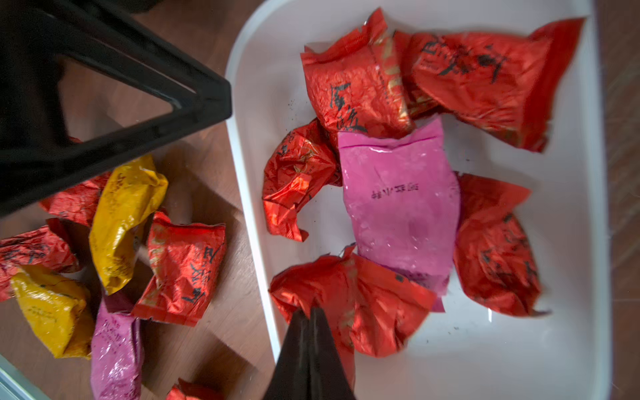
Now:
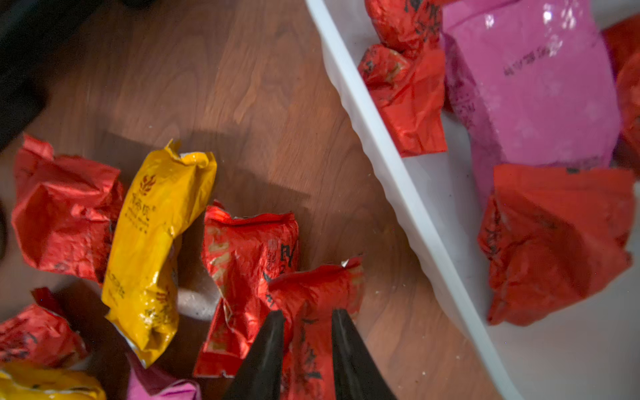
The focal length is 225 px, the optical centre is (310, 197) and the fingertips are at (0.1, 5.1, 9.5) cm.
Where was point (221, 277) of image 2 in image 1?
[155, 262]
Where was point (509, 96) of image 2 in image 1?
[370, 213]
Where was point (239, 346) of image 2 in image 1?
[166, 304]
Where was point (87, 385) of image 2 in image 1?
[73, 293]
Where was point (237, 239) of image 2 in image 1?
[173, 238]
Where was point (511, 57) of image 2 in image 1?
[384, 185]
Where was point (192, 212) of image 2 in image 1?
[143, 214]
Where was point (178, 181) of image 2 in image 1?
[135, 192]
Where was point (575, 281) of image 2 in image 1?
[374, 345]
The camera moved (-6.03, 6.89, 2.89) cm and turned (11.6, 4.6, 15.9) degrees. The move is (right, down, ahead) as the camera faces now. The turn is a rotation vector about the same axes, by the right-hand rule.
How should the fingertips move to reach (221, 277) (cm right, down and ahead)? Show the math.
Same point in image 1: (155, 262)
Lens distortion: small
Without the rotation = (155, 262) rotated by (-11.6, -4.6, -15.9) degrees = (143, 373)
Parallax in y = 373 - 277 = 96 px
Pixels from centre = 373 - 197 = 176 px
Depth = (focal length × move down - pixels from centre × move ahead) / parallax = (225 × 6.89 - 176 × 2.89) / 96 = (1550.25 - 508.64) / 96 = 1041.61 / 96 = 10.9 cm
Right of the camera ≈ -4.3 cm
Down from the camera ≈ 3.6 cm
Offset = (right, down, depth) - fingertips = (-4.3, 3.6, 10.9) - (0.1, 5.1, 9.5) = (-4.4, -1.5, 1.4) cm
If I closed now, would that point be between the fingertips? no
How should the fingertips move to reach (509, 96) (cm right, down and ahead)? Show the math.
Same point in image 1: (370, 213)
Lens distortion: small
Without the rotation = (370, 213) rotated by (-11.6, -4.6, -15.9) degrees = (361, 244)
Parallax in x = 361 - 509 = -148 px
Pixels from centre = 361 - 310 = 51 px
Depth = (focal length × move right - pixels from centre × move ahead) / parallax = (225 × (-6.03) - 51 × 2.89) / (-148) = (-1356.75 - 147.39) / (-148) = -1504.14 / (-148) = 10.2 cm
Right of the camera ≈ 9.1 cm
Down from the camera ≈ -4.3 cm
Offset = (right, down, depth) - fingertips = (9.1, -4.3, 10.2) - (0.1, 5.1, 9.5) = (9.0, -9.4, 0.7) cm
If I closed now, would that point be between the fingertips? no
